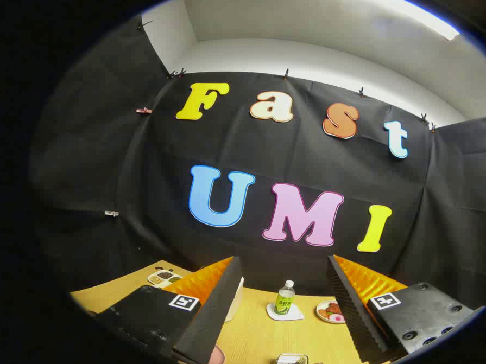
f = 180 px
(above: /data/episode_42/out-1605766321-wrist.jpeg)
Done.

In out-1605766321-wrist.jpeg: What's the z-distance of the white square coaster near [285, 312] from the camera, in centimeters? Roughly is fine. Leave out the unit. 49
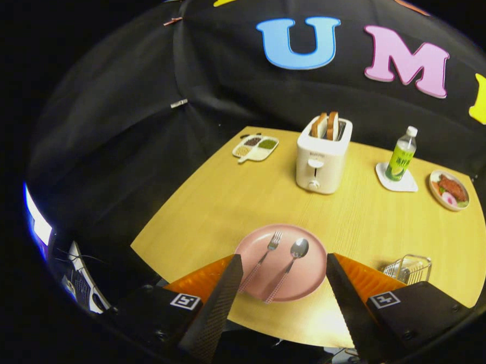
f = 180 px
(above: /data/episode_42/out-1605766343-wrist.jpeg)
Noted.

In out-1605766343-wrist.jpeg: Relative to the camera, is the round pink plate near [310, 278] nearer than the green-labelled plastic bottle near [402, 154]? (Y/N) Y
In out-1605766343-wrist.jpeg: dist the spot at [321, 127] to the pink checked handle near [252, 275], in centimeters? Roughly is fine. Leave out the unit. 46
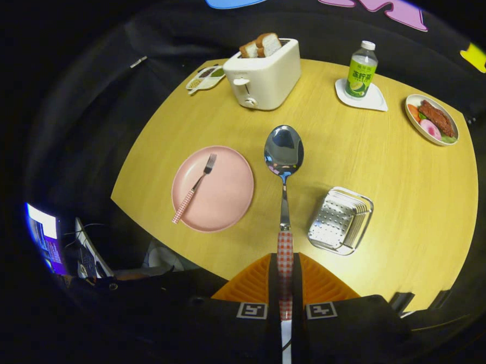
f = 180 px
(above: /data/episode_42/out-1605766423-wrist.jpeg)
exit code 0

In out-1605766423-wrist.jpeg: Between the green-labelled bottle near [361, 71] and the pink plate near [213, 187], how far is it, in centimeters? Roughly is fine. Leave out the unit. 46
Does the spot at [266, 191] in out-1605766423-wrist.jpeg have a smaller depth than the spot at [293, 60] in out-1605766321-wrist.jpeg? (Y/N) Y
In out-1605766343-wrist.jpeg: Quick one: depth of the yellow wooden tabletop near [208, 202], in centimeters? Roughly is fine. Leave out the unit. 54
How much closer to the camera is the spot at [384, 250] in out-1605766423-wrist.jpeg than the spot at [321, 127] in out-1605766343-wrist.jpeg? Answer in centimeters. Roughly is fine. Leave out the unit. 20
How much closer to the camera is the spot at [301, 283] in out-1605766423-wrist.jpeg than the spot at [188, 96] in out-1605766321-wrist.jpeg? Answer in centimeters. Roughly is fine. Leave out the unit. 88
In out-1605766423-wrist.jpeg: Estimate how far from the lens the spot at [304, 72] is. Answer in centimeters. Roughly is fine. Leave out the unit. 46
